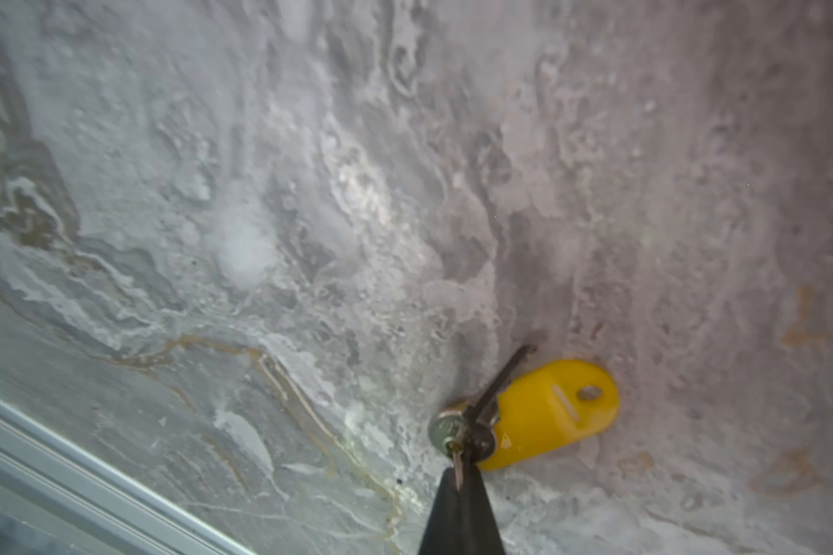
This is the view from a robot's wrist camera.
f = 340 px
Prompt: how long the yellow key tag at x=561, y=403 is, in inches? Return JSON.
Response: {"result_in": 1.2}

